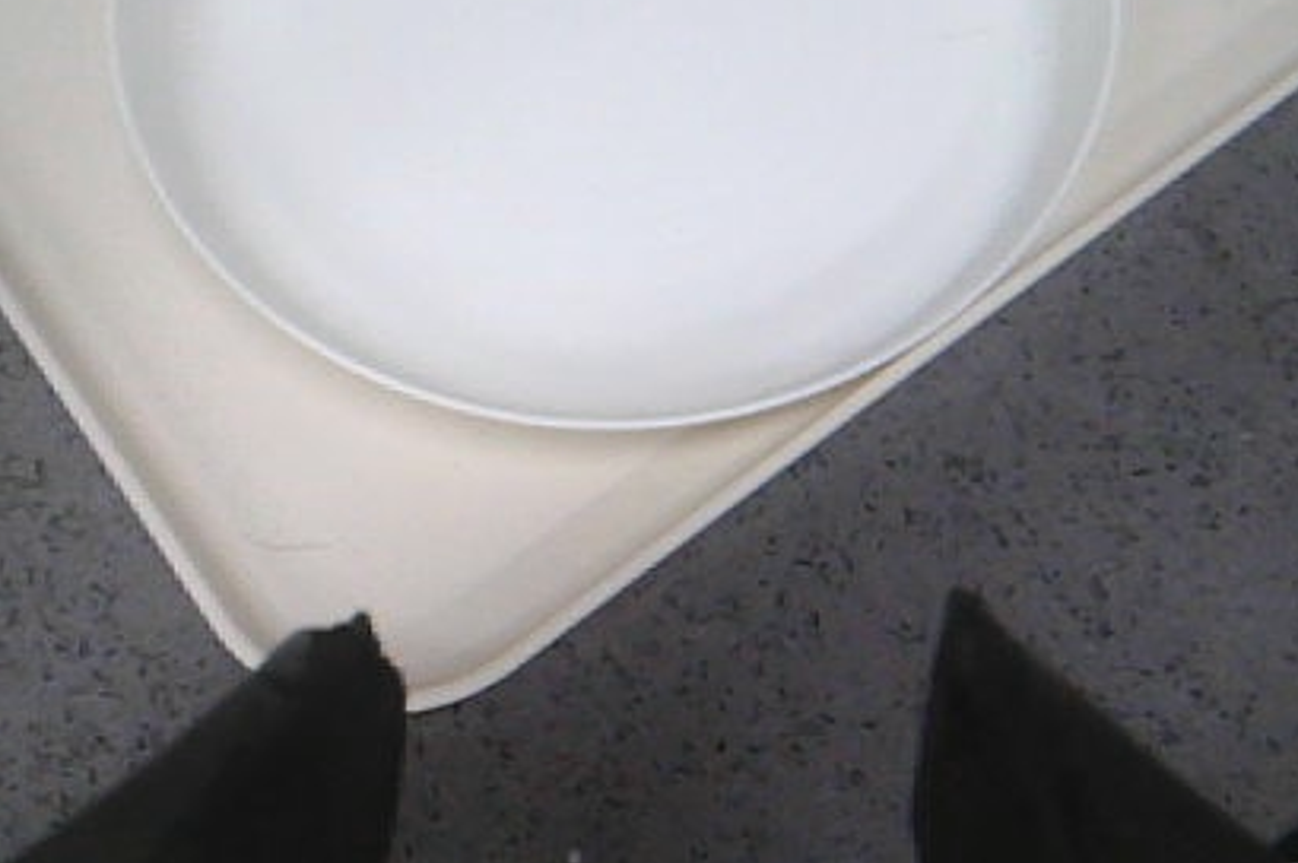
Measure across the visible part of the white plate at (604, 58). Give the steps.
Real span ≈ 18.3 cm
Opposite edges: (119, 61), (1109, 61)
Span in pixels = 1109 − 119 = 990 px
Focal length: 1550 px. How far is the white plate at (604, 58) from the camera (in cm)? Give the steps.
Distance from the camera = focal length × real span ÷ span in pixels = 1550 × 18.3 ÷ 990 = 28.7 cm
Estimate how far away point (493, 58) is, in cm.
30.5
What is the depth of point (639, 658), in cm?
26.3
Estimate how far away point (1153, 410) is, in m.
0.281
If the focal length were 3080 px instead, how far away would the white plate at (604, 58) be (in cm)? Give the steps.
Distance from the camera = focal length × real span ÷ span in pixels = 3080 × 18.3 ÷ 990 = 56.9 cm
